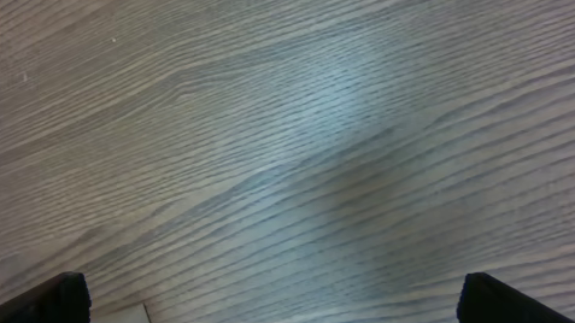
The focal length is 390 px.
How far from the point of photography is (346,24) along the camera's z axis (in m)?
0.30

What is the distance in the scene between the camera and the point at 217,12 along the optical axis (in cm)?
31.4

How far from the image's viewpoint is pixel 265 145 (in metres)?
0.31

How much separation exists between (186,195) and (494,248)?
24.1cm

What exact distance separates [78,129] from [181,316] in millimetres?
186

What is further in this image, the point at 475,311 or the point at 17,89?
the point at 17,89

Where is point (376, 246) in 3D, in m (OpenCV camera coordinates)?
(0.068, 0.065, 0.306)

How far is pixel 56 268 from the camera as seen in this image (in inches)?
13.61

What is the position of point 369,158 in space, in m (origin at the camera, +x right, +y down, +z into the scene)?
(0.062, -0.003, 0.303)

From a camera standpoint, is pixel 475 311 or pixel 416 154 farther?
pixel 416 154

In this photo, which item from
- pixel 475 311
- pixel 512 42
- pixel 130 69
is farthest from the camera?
pixel 130 69

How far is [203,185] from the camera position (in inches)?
12.71

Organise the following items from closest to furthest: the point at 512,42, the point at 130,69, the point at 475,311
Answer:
the point at 475,311 < the point at 512,42 < the point at 130,69

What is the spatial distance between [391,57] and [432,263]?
0.519 feet

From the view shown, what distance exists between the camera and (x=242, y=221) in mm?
319

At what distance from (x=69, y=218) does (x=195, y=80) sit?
17.0 cm

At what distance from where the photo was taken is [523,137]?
0.29 metres

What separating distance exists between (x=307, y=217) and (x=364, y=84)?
4.41 inches

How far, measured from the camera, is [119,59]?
0.33 m

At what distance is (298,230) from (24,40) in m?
0.30

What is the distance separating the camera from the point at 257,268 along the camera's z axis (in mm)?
320

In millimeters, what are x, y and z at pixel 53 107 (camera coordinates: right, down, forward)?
(-210, -48, 338)

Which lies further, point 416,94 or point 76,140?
point 76,140
